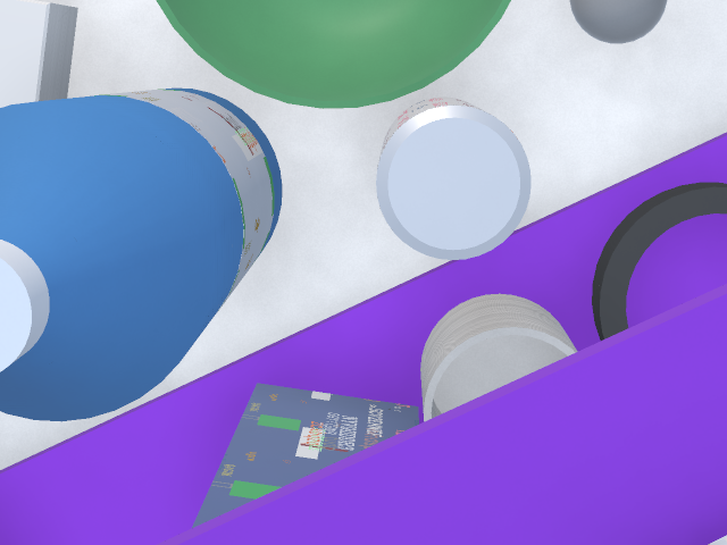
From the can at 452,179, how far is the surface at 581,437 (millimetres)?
Approximately 145 mm.
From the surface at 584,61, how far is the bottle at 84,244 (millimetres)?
Approximately 318 mm.
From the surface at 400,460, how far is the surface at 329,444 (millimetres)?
Approximately 180 mm.
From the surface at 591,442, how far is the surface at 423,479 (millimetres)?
Approximately 44 mm.
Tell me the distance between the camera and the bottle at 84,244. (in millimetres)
Around 345 mm.
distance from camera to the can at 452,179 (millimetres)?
It's roughly 481 mm from the lens.
